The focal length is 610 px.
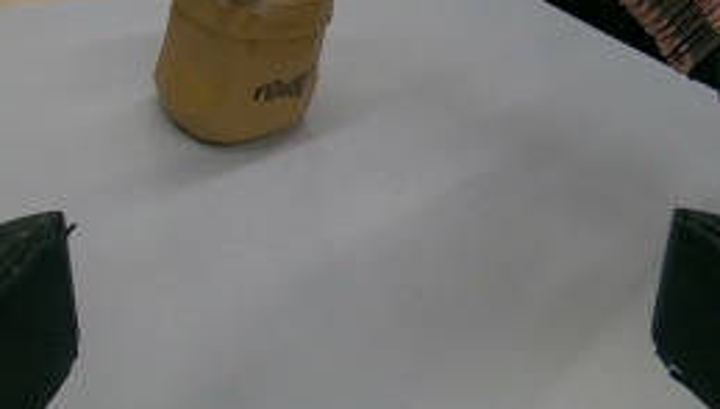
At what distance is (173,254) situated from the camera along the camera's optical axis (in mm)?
242

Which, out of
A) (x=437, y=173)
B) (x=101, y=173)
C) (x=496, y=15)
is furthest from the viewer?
(x=496, y=15)

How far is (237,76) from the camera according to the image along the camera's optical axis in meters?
0.276

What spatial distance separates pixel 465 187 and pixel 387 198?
0.164 ft

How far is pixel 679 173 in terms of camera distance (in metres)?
0.407

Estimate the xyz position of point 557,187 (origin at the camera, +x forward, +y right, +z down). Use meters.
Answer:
(0.357, 0.111, -0.010)

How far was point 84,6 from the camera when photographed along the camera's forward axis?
14.76 inches

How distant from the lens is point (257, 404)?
20.3 cm

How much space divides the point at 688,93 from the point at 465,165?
10.72 inches

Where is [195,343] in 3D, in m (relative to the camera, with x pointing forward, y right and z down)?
(0.214, -0.060, 0.050)

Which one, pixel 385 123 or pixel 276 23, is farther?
pixel 385 123

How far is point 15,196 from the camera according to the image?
24.1 cm

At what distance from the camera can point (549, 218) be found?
33.2 centimetres

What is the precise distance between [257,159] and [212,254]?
71 mm

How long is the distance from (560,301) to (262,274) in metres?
0.136

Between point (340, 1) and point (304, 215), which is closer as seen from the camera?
point (304, 215)

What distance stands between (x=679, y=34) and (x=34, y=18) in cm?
34.2

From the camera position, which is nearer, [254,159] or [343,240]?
[343,240]

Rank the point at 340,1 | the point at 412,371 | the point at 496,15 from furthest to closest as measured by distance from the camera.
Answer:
the point at 496,15, the point at 340,1, the point at 412,371

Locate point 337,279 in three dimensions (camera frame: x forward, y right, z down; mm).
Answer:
(257, -10, 32)

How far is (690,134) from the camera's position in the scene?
454mm

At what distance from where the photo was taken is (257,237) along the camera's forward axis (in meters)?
0.262

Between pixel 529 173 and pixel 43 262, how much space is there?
318mm
